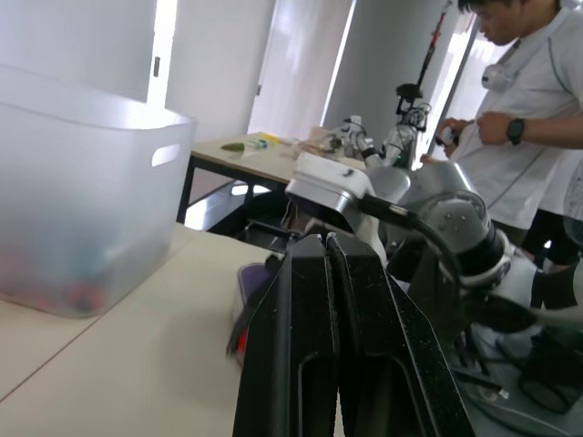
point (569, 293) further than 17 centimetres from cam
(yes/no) Yes.
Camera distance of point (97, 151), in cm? Somewhere near 34.3 centimetres.
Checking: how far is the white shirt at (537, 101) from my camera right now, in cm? About 93.9 centimetres from the camera.
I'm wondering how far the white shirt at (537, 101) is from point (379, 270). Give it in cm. Just about 112.3 centimetres.
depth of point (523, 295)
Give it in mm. Looks like 336 millimetres.
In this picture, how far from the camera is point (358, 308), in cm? Roughly 6.3 centimetres from the viewpoint.
